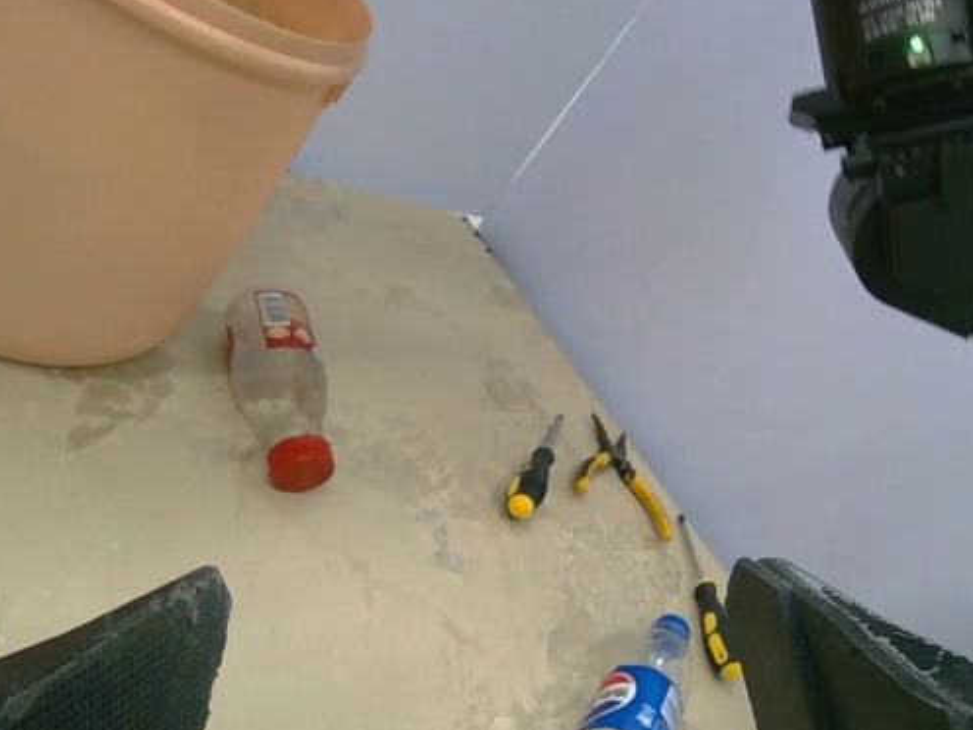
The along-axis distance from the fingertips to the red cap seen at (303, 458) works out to 26.2cm.
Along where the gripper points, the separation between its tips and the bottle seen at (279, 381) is 31.6cm.
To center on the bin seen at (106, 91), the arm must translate left.
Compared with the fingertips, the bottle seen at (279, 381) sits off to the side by 16.2cm left.
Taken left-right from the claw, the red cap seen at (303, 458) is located 13.9cm left.
